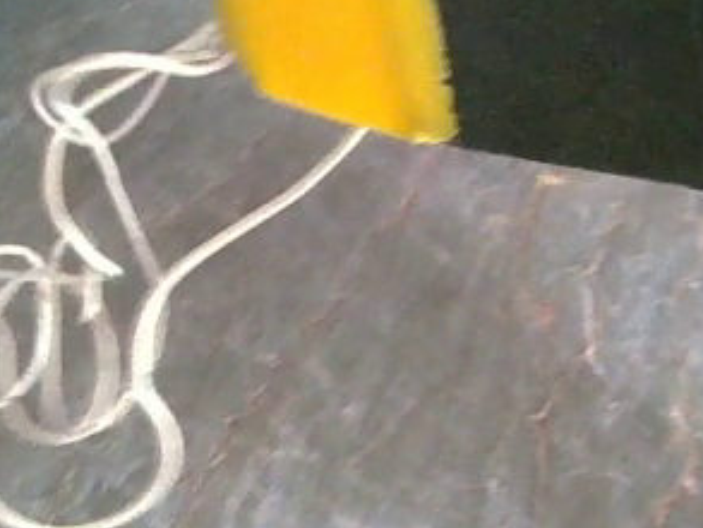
point-to-point distance point (514, 394)–point (646, 118) (centimeters): 24.5
camera range to point (267, 505) (centimeters): 27.3
depth reading for point (514, 394) (centimeters): 34.4
